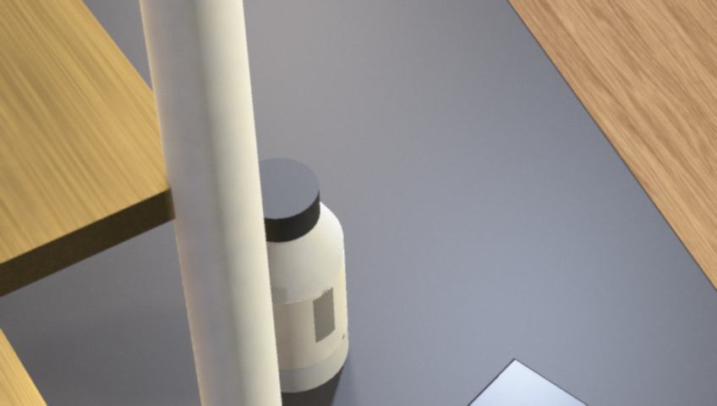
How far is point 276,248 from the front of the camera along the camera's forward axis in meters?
0.633

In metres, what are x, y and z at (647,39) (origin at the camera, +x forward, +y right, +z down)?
(2.143, 0.353, -0.200)

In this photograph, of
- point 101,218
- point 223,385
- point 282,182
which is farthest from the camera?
point 282,182

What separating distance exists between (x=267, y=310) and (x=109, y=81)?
0.058 meters

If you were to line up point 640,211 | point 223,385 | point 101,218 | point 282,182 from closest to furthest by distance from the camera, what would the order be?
point 101,218 < point 223,385 < point 282,182 < point 640,211

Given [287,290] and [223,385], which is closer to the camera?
[223,385]

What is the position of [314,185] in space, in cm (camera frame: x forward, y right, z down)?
(63.3, -1.6, -0.6)

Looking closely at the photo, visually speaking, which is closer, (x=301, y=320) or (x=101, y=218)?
(x=101, y=218)

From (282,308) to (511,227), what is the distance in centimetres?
13.5

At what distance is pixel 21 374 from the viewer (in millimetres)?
684

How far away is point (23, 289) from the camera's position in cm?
72.5

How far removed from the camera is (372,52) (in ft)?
2.681

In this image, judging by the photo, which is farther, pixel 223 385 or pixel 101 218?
pixel 223 385

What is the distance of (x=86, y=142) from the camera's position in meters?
0.347

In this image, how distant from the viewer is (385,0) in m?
0.842

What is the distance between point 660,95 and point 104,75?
5.799 ft

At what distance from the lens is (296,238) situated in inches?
24.91

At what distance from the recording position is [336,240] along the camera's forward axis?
0.648m

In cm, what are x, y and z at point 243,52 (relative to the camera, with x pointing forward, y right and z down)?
(31.6, -2.1, -2.7)

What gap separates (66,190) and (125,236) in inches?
0.57

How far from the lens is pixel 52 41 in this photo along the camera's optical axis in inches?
14.47

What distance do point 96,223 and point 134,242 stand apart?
1.346ft
